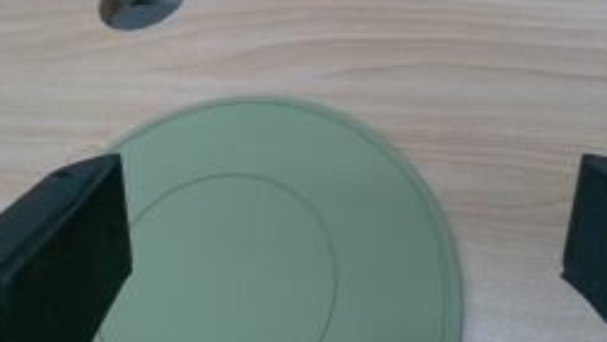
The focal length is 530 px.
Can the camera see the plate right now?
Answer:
Yes
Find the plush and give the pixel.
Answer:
I can't find the plush in this picture.
